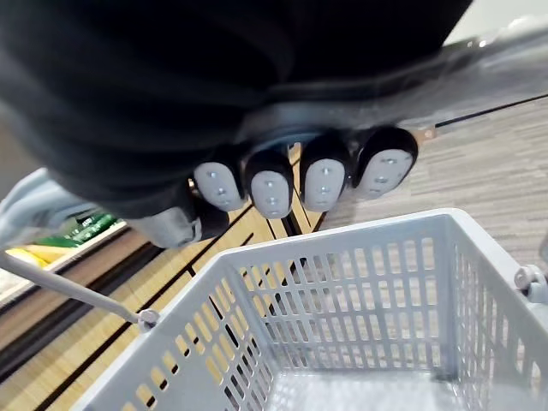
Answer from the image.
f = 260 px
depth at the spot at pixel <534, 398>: 0.11 metres
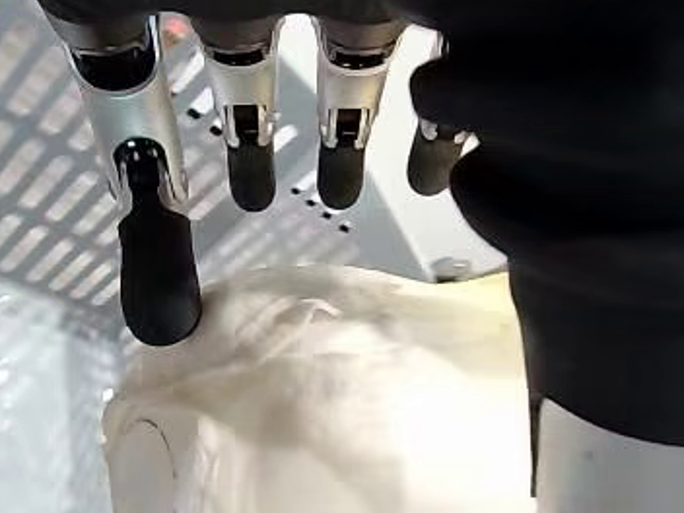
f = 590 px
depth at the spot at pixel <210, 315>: 0.14 metres
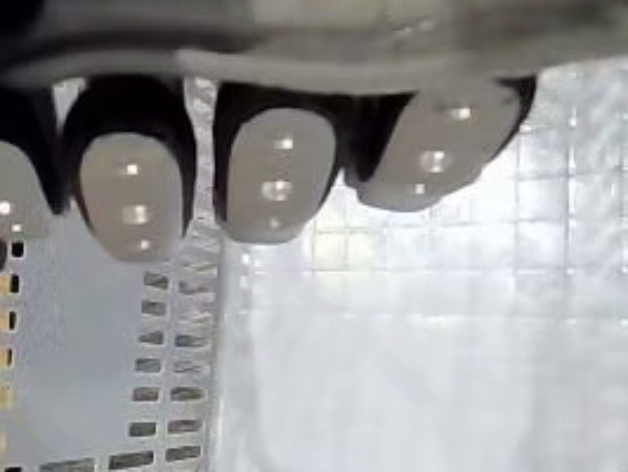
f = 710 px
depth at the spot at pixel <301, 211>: 0.10 metres
